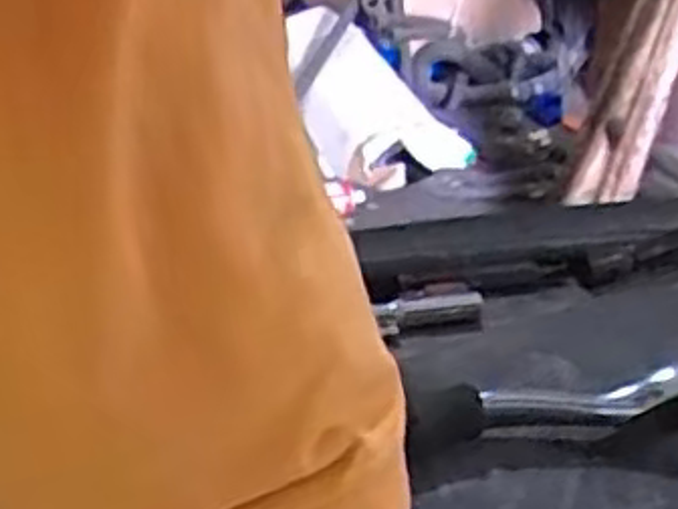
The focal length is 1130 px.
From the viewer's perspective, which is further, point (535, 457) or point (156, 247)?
point (535, 457)

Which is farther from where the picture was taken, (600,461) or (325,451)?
(600,461)

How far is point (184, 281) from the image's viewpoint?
0.21m

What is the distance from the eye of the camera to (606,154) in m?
2.00

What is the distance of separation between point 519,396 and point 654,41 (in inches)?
61.61

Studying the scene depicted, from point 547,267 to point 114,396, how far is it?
1.040 ft

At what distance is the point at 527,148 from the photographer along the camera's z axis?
96.08 inches

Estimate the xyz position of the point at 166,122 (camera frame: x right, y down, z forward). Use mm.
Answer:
(-31, -24, 204)

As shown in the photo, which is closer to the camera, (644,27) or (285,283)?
(285,283)

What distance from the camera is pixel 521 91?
8.223ft

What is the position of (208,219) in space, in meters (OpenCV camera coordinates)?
(-0.024, -0.007, 0.209)

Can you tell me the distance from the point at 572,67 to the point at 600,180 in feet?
2.13

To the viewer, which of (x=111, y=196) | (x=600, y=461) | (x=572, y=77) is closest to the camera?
(x=111, y=196)

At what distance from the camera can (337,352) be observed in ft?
0.74

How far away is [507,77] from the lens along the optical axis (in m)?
2.55

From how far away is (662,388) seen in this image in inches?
14.06

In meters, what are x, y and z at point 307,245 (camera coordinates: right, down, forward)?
(-0.006, -0.002, 0.228)

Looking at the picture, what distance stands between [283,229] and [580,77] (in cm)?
246.7

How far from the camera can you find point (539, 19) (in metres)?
2.65

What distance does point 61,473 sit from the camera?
0.21 m

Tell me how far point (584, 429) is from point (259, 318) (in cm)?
17.0

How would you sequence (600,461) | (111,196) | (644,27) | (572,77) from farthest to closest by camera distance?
1. (572,77)
2. (644,27)
3. (600,461)
4. (111,196)

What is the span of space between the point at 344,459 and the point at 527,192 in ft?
7.26
